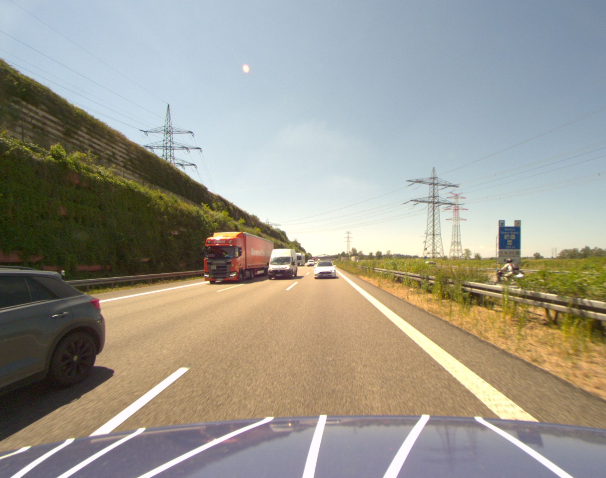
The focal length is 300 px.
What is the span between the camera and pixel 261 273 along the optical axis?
30.7 m

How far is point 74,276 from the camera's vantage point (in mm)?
20519

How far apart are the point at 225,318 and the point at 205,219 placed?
37971 millimetres

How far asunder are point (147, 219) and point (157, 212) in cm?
210

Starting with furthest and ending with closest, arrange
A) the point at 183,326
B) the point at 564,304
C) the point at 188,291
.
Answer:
the point at 188,291, the point at 183,326, the point at 564,304

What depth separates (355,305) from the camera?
10.5 m

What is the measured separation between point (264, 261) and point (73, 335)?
1116 inches

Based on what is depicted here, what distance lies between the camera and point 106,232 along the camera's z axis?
24.4 meters

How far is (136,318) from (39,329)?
262 inches

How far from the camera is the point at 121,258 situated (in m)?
25.0

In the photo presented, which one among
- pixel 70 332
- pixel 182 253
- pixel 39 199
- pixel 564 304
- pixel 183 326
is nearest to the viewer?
pixel 70 332

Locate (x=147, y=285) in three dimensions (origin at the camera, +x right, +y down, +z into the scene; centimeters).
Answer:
(-1218, 379, 2473)

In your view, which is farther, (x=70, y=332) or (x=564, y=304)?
(x=564, y=304)

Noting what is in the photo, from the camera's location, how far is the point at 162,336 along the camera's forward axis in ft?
23.1

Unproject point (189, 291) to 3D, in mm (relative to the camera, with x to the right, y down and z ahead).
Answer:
(-6674, 3170, 18350)

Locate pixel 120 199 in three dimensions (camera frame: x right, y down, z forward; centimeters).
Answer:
(-1519, -317, 2701)

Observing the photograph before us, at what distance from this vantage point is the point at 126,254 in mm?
25092

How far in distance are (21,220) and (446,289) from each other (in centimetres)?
2211

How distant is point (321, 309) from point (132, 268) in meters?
21.6

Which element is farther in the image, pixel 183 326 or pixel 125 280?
pixel 125 280

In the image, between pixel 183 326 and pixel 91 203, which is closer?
pixel 183 326

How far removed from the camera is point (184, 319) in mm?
9136

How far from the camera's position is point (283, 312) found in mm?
9613
